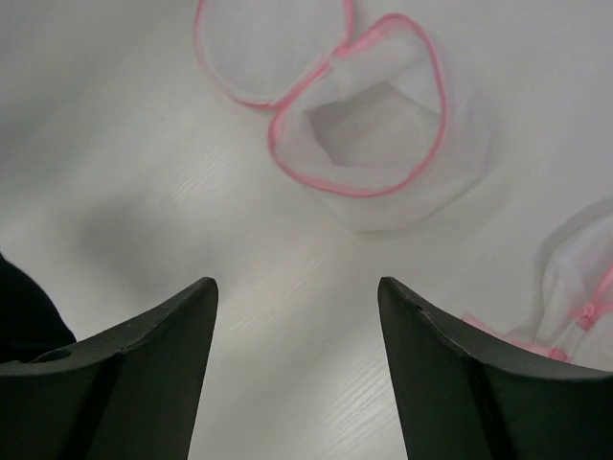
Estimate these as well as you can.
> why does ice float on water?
ice is less dense than liquid water, so it floats.
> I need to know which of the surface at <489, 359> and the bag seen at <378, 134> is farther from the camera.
bag seen at <378, 134>
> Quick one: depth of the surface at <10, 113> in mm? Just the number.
430
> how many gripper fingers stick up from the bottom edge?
two fingers
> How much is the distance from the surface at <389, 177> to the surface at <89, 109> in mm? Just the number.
336
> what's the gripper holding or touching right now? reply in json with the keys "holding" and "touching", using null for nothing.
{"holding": null, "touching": null}
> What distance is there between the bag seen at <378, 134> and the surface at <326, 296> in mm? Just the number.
163
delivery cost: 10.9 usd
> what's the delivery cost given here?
10.9 usd
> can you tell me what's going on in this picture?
a dark gripper is open over a pale surface where some sheer white pouch-like things with pink trim are lying.
